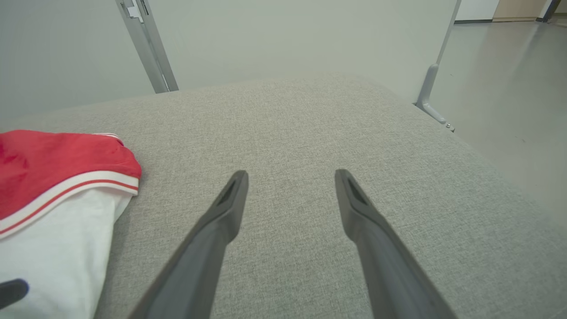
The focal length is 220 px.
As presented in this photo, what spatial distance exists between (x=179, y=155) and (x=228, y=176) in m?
0.070

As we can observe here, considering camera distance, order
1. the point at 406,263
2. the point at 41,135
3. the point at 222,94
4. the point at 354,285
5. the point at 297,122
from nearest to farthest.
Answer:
the point at 406,263
the point at 354,285
the point at 41,135
the point at 297,122
the point at 222,94

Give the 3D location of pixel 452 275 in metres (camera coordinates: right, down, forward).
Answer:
(0.122, 0.084, 0.151)

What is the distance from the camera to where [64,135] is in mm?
198

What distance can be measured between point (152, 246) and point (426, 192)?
24.4cm

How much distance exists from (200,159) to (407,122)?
275mm

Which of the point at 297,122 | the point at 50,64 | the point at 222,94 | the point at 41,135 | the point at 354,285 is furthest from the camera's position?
the point at 50,64

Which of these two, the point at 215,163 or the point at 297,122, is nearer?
the point at 215,163

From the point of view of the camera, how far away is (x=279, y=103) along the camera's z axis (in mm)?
339

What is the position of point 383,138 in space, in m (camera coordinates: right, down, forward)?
(0.124, -0.026, 0.267)

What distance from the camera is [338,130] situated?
0.279 metres

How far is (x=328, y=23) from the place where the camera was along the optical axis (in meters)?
0.684

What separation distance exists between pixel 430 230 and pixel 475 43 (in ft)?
12.732

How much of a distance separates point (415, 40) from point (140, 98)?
89.3 centimetres

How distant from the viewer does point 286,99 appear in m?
0.352

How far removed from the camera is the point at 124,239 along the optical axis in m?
0.174

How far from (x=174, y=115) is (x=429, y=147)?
0.342m

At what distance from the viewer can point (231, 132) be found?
10.95 inches

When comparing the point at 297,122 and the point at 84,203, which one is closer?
the point at 84,203

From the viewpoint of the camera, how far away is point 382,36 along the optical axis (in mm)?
743

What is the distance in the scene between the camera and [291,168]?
0.746 ft

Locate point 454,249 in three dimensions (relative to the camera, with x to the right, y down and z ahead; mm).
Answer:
(132, 70, 163)
